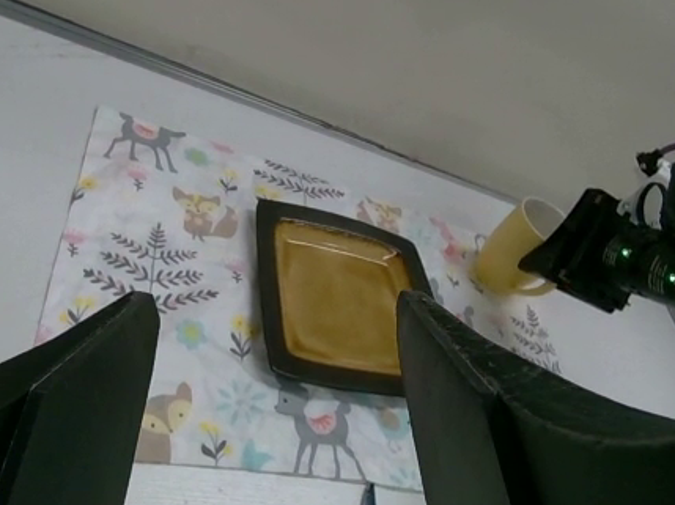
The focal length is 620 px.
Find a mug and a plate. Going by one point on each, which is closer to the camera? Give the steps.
Mug: pixel (516, 250), depth ≈ 68.2 cm
Plate: pixel (342, 296), depth ≈ 60.2 cm
Comparison: 60.2 < 68.2
Answer: plate
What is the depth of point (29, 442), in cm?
7.9
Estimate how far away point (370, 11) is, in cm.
70.8
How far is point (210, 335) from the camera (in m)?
0.51
